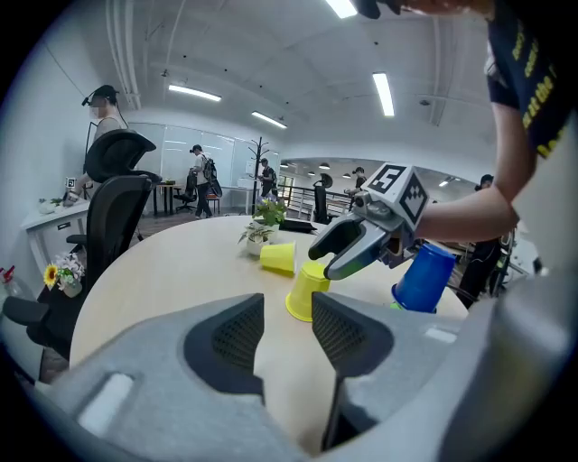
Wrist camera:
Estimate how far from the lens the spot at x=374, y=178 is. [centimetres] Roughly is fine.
Depth: 20 cm.
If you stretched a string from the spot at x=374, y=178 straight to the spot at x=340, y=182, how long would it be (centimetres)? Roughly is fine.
Around 496 cm.
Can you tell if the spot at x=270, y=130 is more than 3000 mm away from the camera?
Yes.
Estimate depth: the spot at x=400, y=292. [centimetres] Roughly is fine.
Somewhere near 14 cm.
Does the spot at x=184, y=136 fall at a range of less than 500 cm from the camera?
Yes.
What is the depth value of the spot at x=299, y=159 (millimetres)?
Somewhere near 4833 mm.
